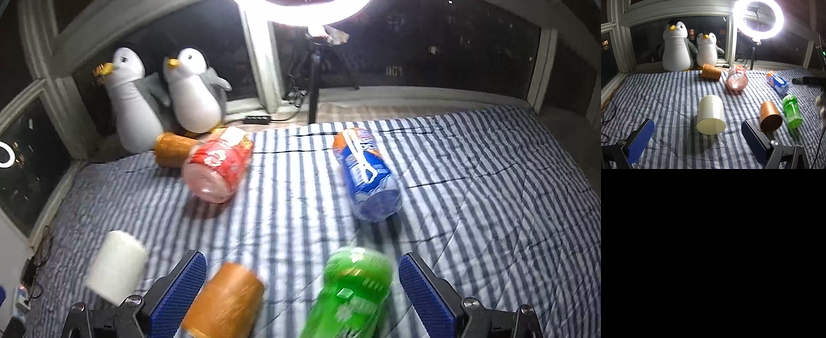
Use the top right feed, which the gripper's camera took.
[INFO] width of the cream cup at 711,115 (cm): 6.8
